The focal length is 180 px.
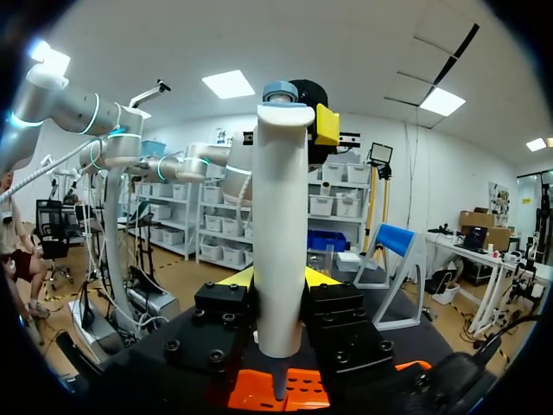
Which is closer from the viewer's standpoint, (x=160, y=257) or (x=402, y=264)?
(x=402, y=264)

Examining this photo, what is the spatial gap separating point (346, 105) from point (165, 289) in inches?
136.59

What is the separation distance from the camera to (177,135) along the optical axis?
11.080 ft

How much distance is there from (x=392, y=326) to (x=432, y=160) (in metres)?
3.189

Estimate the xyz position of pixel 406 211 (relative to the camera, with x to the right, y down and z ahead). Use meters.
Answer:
(1.977, 0.152, 2.357)

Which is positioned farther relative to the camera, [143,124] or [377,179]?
[143,124]

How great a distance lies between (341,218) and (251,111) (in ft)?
7.854

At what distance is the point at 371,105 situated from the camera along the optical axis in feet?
7.342

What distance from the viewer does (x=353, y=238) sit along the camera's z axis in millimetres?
2554

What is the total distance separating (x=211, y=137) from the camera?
3158mm

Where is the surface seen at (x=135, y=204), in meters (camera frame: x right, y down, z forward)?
(-3.348, 0.065, 3.238)

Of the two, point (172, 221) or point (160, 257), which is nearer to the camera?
point (160, 257)

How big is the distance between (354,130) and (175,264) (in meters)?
3.475

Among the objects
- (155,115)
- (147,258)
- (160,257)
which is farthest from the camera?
(155,115)

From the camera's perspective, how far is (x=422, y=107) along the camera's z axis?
5.859 feet

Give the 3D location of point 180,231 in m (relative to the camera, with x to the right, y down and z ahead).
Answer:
(-1.843, 0.545, 2.977)

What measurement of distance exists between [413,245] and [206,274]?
2.454 m

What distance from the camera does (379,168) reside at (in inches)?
85.06

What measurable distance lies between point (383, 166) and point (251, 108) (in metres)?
2.311

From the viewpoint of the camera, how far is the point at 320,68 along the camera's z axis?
167.3 cm

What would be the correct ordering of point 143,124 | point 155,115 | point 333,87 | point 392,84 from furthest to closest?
point 143,124 → point 155,115 → point 333,87 → point 392,84

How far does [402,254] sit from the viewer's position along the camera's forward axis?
0.375 metres

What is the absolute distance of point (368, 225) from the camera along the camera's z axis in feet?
6.345
